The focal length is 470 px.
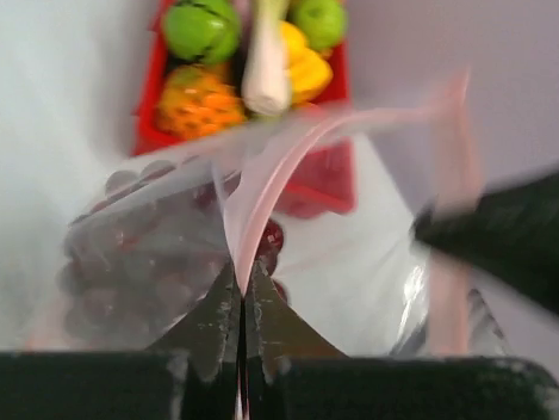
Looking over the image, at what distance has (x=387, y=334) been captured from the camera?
646mm

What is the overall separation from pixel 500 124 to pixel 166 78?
0.485m

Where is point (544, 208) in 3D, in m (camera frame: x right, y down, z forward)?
(0.082, 0.000, 0.149)

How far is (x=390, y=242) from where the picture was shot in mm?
726

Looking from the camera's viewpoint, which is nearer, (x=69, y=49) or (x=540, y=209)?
(x=540, y=209)

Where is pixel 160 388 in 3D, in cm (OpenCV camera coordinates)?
(-0.9, 1.3, 3.3)

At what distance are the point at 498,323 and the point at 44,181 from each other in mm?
736

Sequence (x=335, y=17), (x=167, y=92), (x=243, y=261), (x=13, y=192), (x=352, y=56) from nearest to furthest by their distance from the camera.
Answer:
(x=243, y=261) < (x=13, y=192) < (x=167, y=92) < (x=335, y=17) < (x=352, y=56)

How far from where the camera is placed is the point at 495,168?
2.373 ft

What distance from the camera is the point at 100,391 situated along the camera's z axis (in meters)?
0.032

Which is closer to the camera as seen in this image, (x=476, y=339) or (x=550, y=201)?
(x=550, y=201)

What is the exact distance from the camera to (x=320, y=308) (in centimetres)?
59.1

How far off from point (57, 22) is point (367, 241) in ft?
1.636

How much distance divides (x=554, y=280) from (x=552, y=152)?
60.3cm

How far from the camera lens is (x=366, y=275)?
666 millimetres

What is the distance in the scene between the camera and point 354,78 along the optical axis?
83.0cm

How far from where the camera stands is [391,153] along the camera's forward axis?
0.823 m

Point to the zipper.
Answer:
(235,224)
